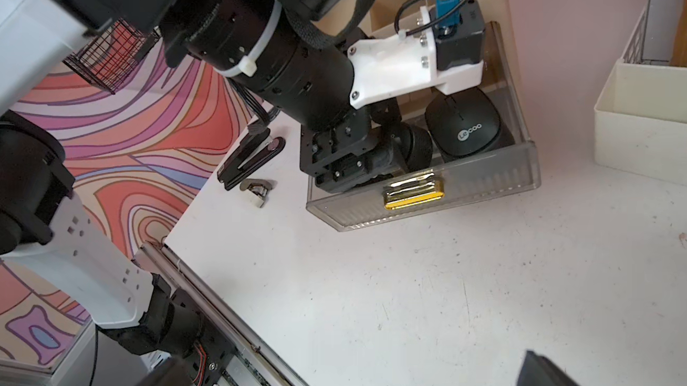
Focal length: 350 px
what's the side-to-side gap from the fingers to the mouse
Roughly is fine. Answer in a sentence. Relative to the jaws, the side-to-side position of the mouse is 9 centimeters to the right.
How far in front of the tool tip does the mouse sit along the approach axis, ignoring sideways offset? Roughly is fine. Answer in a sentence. Along the gripper's pointing direction, the mouse lies ahead of the fingertips by 23 centimeters.
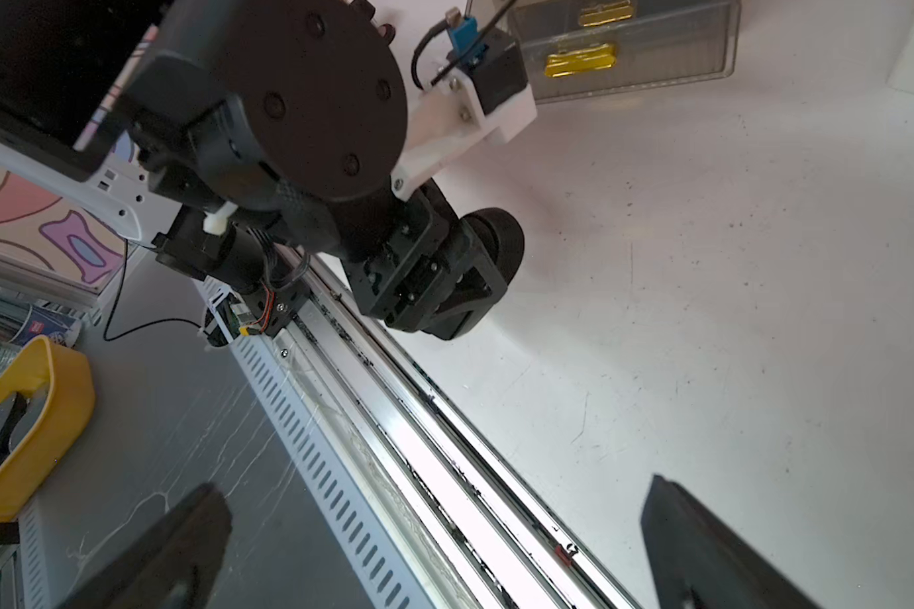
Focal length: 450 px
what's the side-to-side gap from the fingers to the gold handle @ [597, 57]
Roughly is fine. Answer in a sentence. Relative to the jaws, the side-to-side position of the gold handle @ [597, 57] is 11 centimeters to the right.
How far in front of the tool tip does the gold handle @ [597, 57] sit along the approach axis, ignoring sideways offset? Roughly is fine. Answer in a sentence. Along the gripper's pointing direction, the gold handle @ [597, 57] lies ahead of the fingertips by 28 centimeters.
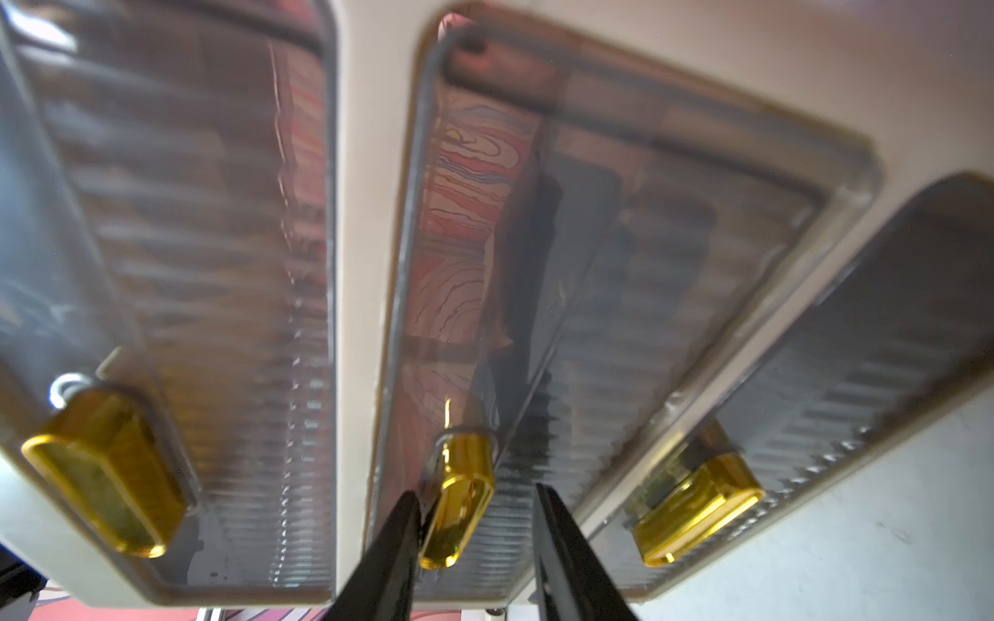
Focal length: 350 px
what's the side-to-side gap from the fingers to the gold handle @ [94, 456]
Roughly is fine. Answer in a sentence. Relative to the jaws, the side-to-side position of the gold handle @ [94, 456] is 7 centimeters to the left.
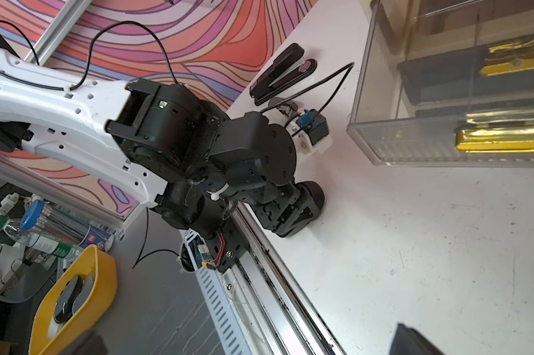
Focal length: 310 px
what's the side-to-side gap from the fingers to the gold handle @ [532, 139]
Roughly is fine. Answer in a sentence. Relative to the jaws, the side-to-side position of the gold handle @ [532, 139] is 17 centimeters to the right.
